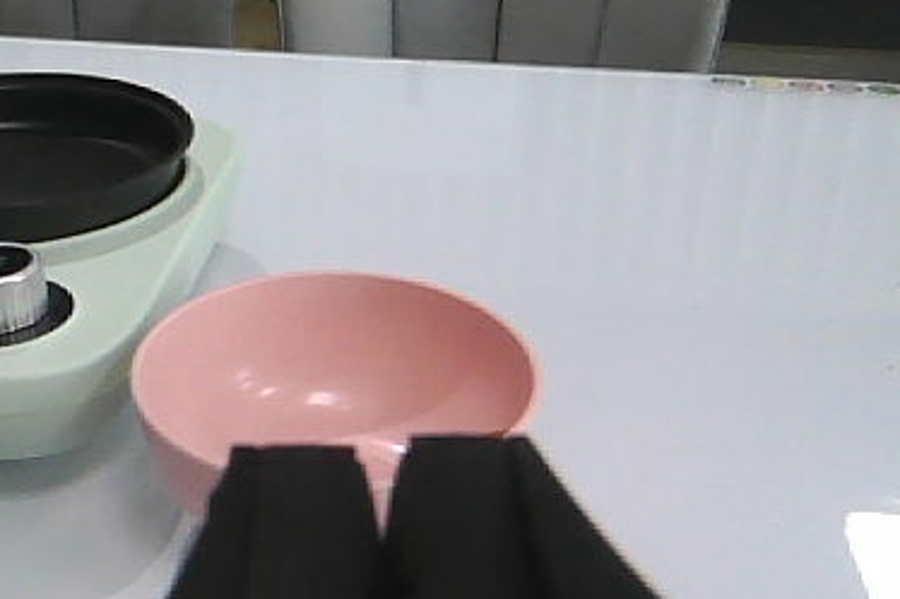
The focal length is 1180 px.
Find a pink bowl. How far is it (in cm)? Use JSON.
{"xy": [342, 359], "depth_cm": 44.0}
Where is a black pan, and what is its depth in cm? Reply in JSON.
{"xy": [10, 155], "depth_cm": 55.6}
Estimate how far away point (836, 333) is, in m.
0.539
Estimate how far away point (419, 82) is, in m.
0.857
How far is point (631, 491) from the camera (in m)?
0.429
